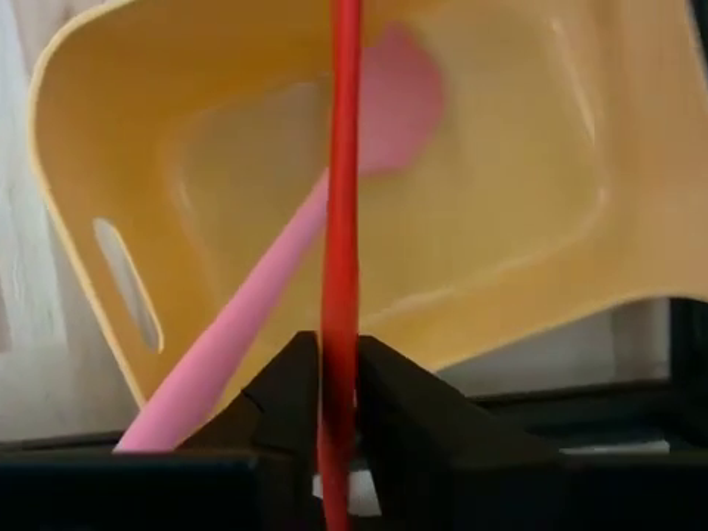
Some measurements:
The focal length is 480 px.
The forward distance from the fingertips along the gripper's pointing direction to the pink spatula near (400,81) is 11.9 cm.
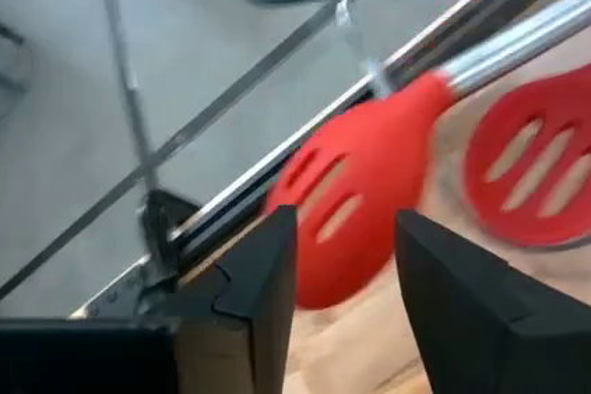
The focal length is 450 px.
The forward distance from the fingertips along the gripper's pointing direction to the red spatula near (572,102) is 8.3 cm.
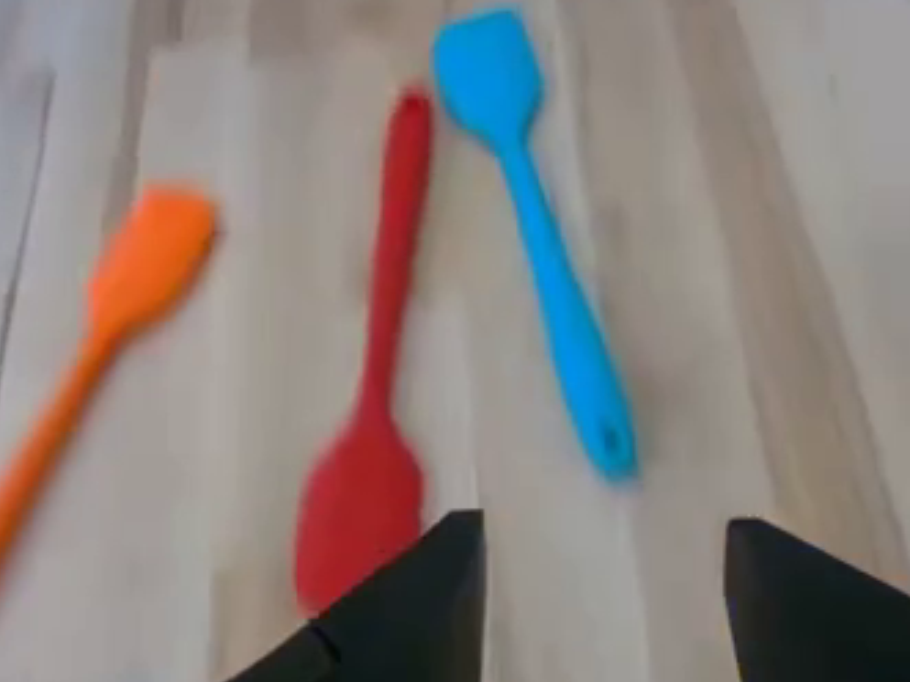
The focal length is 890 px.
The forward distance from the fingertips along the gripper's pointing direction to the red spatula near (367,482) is 16.4 cm.
